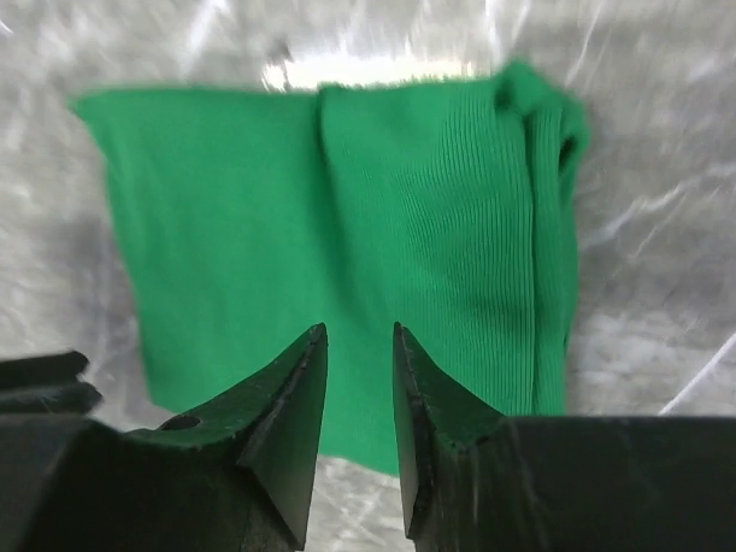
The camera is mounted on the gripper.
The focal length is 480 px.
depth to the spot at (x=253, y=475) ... 6.5 cm
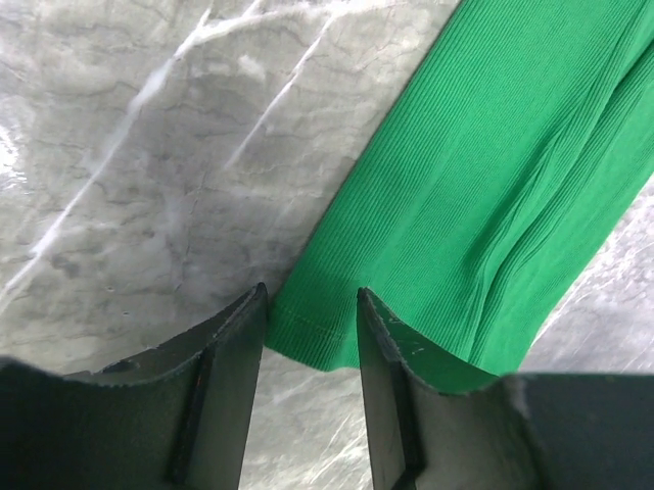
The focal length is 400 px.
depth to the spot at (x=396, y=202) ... 16.1 cm
